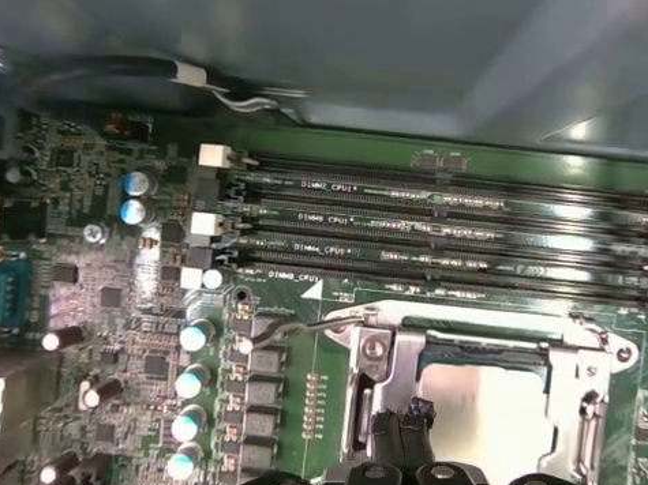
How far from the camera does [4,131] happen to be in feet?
0.475

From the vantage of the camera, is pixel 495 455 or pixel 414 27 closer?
pixel 414 27

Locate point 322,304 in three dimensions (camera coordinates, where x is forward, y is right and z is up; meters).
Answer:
(0.181, 0.000, -0.020)

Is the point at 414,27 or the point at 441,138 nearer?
the point at 414,27

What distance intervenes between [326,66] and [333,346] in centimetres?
9.7

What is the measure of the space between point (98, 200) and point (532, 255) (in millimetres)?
144

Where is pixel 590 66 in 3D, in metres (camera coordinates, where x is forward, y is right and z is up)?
(0.090, 0.046, 0.031)

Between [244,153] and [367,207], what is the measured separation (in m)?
0.043

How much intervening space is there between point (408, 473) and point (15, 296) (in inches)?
5.54

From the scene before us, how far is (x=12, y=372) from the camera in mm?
164

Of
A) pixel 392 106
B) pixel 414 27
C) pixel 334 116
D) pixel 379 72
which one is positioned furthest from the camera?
pixel 334 116

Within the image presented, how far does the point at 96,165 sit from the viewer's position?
0.604 feet

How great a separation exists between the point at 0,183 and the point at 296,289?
102 millimetres

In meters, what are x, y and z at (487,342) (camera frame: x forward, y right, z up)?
(0.172, 0.053, -0.032)

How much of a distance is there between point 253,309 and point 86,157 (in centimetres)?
7.5

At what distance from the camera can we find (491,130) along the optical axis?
0.505 feet

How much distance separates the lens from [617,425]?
0.575 ft

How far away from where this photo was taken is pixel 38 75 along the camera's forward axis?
12.0 cm

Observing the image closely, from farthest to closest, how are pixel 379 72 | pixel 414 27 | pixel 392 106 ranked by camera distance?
pixel 392 106
pixel 379 72
pixel 414 27

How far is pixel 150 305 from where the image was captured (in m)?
0.185

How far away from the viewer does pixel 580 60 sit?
0.088 meters

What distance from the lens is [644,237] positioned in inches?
6.58

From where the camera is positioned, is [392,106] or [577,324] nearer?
[392,106]
